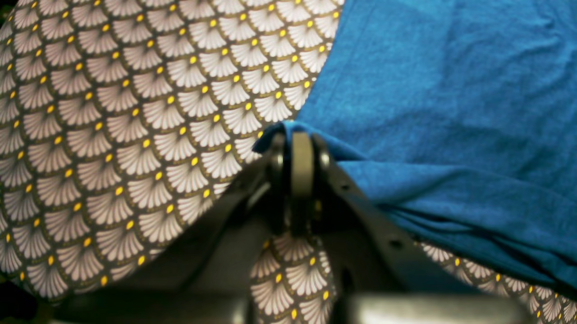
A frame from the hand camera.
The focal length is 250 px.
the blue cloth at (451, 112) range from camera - 22.9 cm.
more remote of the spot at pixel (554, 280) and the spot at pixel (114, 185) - The spot at pixel (554, 280).
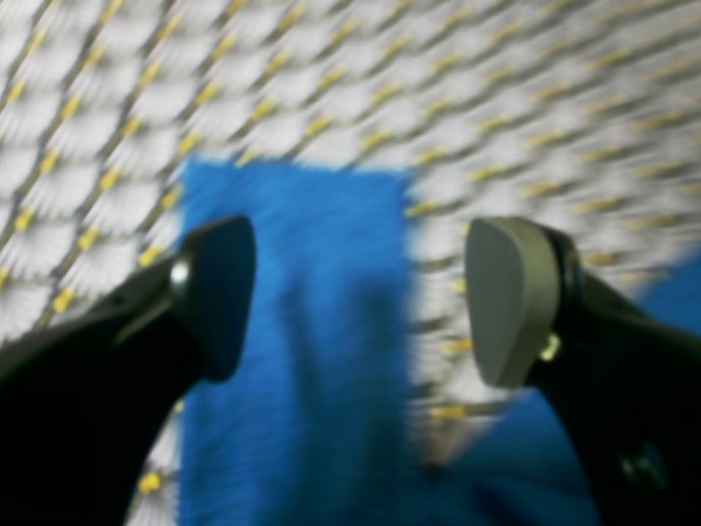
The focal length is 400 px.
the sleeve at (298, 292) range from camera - 16.0 cm.
